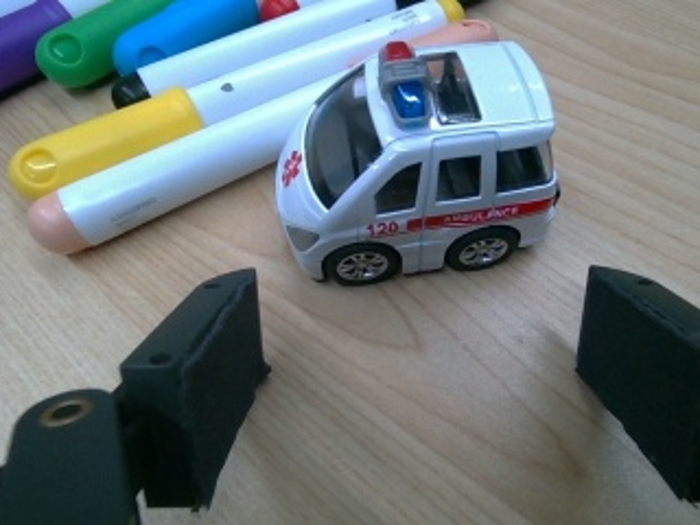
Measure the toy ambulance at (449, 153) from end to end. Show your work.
Actual span ≈ 5.0 cm
Edges: (277, 175), (550, 141)
Span in pixels = √((550 - 277)² + (175 - 141)²) = 275 px
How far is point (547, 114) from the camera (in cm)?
8.0
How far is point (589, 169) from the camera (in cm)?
13.4
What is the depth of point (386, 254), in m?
0.097
